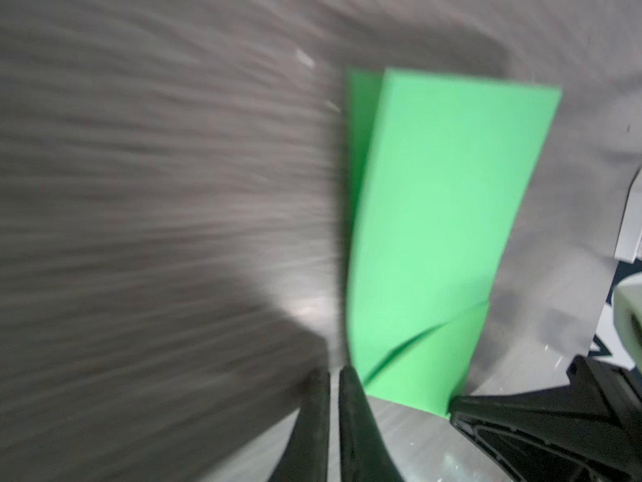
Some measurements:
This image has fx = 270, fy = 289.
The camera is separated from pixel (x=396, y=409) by 13.8 cm.
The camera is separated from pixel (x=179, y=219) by 5.9 cm.
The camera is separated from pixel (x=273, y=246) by 7.4 cm.
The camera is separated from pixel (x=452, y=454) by 20.6 cm.
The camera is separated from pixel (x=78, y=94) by 4.6 cm.
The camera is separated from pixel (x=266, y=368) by 8.4 cm.
